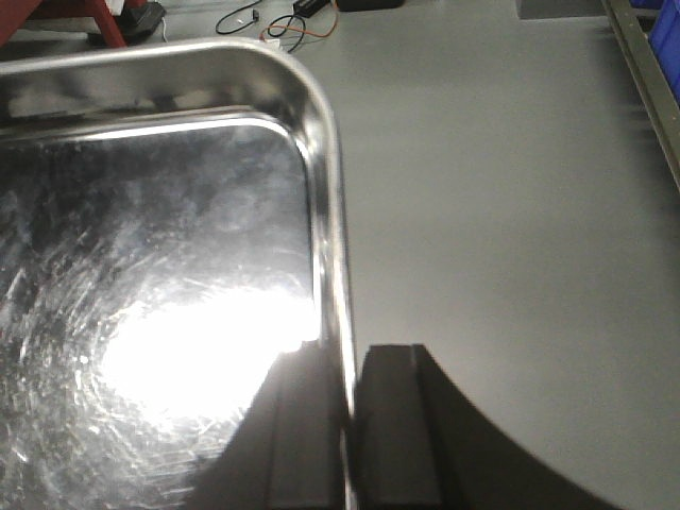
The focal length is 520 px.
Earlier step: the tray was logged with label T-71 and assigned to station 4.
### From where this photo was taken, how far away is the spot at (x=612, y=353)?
about 1.26 m

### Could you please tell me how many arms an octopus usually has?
Eight arms

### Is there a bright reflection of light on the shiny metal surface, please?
Yes, there is a bright reflection on the shiny metal surface.

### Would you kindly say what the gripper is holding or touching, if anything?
The gripper appears to be closed on the rim of the shiny metal tray.

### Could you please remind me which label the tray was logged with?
T-71

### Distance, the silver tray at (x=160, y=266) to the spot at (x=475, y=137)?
about 1.68 m

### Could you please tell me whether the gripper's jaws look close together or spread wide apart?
Close together

